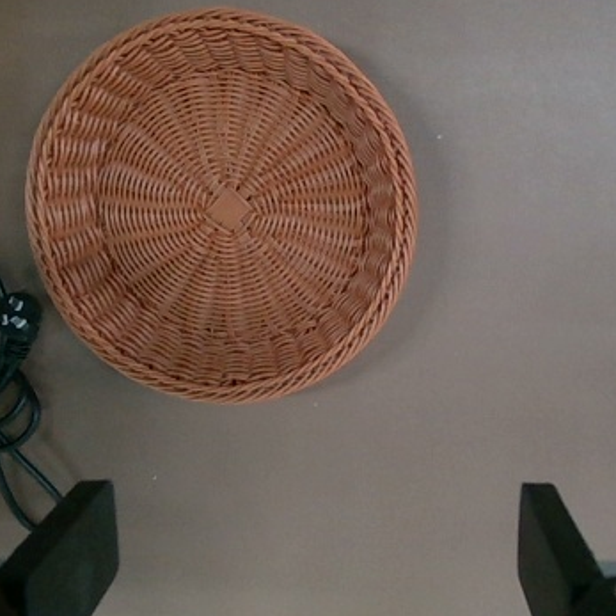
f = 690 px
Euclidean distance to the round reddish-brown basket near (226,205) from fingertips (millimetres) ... 414
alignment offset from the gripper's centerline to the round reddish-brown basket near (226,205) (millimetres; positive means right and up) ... [-103, 42]
